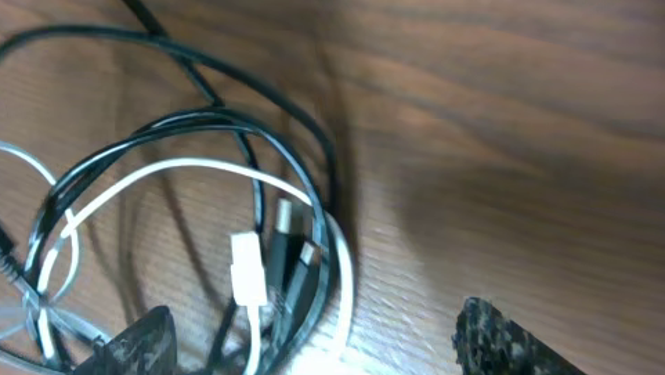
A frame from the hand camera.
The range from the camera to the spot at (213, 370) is 19 centimeters.
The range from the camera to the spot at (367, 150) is 18 centimeters.
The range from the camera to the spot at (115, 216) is 21 centimeters.
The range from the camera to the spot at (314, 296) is 17 centimeters.
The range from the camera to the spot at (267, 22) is 20 centimeters.
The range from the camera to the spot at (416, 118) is 18 centimeters.
